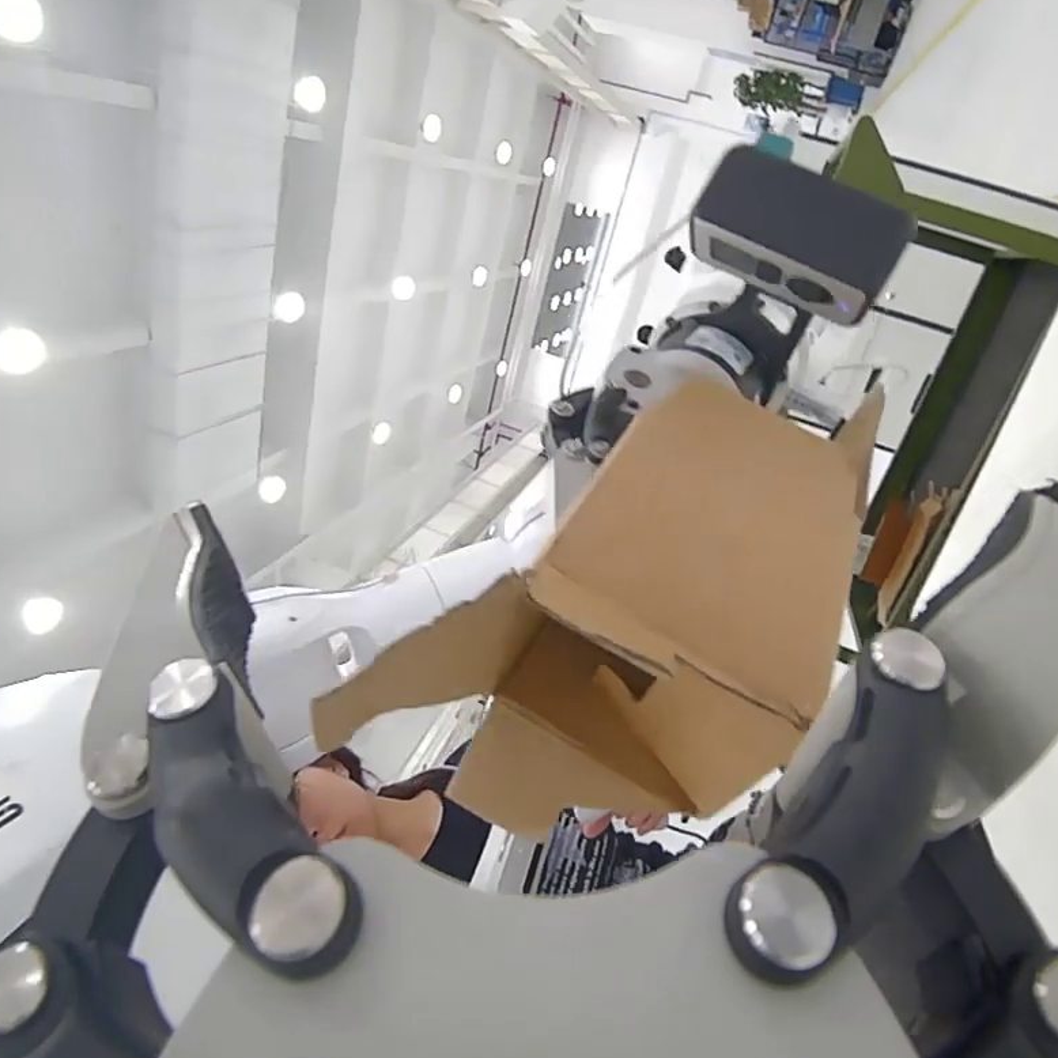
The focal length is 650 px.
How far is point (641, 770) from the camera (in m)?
0.208
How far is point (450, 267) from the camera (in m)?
5.525
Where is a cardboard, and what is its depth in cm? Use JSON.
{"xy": [654, 668], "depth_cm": 16.5}
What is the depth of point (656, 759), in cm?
21.2
